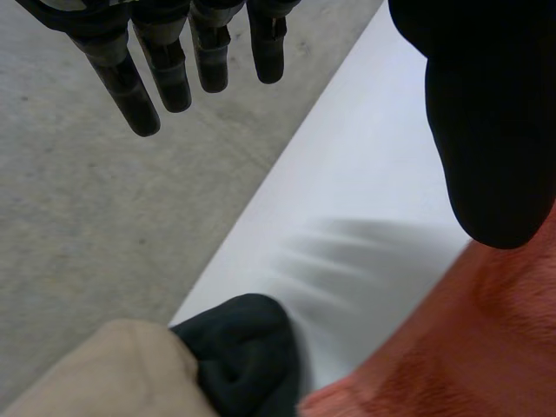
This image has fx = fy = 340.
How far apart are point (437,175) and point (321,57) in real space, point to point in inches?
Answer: approximately 18 inches
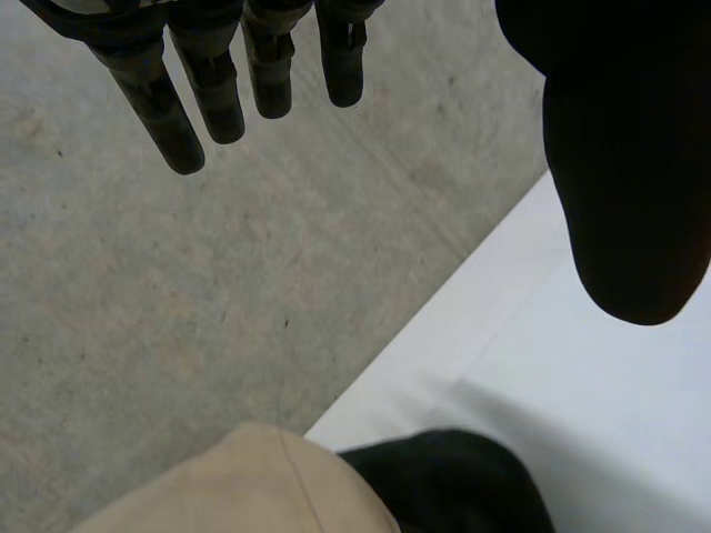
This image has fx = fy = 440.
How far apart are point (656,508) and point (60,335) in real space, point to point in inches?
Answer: approximately 19 inches
